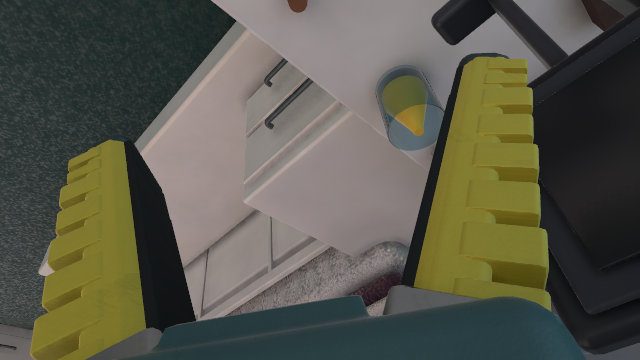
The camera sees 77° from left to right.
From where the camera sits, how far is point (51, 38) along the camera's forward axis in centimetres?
139.9

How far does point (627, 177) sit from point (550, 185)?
42 millimetres

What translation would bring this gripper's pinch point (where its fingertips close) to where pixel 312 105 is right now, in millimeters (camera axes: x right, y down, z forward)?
(-11, -171, 878)

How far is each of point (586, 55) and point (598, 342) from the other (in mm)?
199

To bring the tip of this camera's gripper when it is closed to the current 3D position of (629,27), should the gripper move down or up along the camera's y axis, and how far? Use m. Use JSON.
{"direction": "up", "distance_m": 0.090}

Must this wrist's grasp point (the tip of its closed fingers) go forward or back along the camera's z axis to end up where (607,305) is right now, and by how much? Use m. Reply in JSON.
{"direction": "forward", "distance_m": 0.083}

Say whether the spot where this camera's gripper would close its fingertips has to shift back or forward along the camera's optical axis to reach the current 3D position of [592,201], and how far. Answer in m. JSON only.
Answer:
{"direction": "forward", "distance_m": 0.107}

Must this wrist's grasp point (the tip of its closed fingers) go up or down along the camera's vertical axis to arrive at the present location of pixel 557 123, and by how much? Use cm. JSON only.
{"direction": "up", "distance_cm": 2.3}

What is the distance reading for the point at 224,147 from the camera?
5.025 feet

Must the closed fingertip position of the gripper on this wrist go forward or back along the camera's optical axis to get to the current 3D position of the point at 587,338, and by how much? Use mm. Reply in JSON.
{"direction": "forward", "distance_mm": 89}

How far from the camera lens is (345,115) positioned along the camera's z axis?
0.917m

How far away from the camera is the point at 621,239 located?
0.227 meters

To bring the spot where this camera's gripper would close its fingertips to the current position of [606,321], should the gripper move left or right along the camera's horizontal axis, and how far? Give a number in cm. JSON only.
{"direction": "right", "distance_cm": 16.6}

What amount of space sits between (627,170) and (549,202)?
46mm

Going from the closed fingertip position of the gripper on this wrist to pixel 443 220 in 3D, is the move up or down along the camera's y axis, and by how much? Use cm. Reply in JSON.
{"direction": "down", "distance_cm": 2.4}

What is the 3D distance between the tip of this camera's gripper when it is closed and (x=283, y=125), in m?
0.959

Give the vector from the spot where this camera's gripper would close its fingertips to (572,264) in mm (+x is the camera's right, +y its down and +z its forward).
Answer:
(159, 67, 104)

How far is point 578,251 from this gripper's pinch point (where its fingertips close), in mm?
203

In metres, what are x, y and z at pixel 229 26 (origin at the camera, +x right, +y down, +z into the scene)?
(-0.319, -0.542, 1.431)

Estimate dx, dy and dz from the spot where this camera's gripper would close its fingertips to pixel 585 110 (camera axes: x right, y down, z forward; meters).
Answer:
(0.188, -0.031, 0.136)
